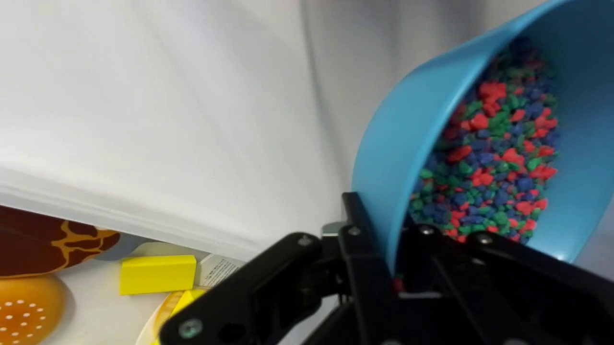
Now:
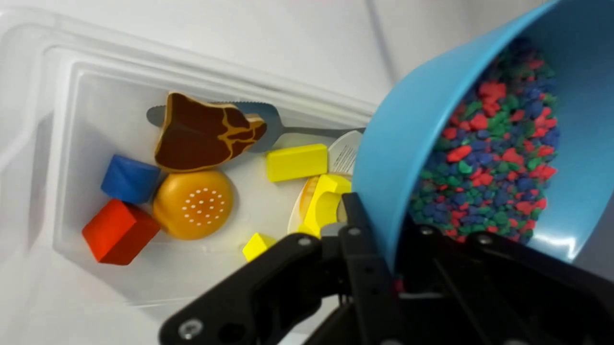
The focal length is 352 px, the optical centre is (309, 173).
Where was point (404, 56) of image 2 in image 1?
[300, 179]
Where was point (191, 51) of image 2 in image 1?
[45, 144]
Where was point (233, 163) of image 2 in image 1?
[75, 268]
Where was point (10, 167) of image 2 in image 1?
out of view
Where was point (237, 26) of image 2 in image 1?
[111, 127]
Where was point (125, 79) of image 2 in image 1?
out of view
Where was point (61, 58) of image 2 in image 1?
out of view
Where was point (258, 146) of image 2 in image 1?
[108, 256]
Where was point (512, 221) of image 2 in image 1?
moved
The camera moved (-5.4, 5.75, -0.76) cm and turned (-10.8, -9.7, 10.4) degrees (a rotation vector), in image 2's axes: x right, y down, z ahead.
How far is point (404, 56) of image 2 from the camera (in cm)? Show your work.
Match in image 1: (300, 179)
Lens distortion: small
Without the rotation = (300, 179) rotated by (10.8, 9.7, -10.4) degrees = (355, 108)
Shift in y = 108 − 56 = 52 px
Pixels from centre = 108 − 173 = -65 px
Depth = (focal length × move down − pixels from centre × move ahead) / shift = (352 × 5.75 − (-65) × (-0.76)) / 52 = (2024 − 49.4) / 52 = 1974.6 / 52 = 38.0 cm
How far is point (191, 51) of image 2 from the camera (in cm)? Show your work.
Match in image 1: (45, 144)
Lens distortion: small
Without the rotation = (45, 144) rotated by (10.8, 9.7, -10.4) degrees = (118, 122)
Shift in x = 118 − 191 = -73 px
Pixels from centre = 118 − 309 = -191 px
Depth = (focal length × move right − pixels from centre × move ahead) / shift = (352 × (-5.4) − (-191) × (-0.76)) / (-73) = (-1900.8 − 145.16) / (-73) = -2045.96 / (-73) = 28.0 cm
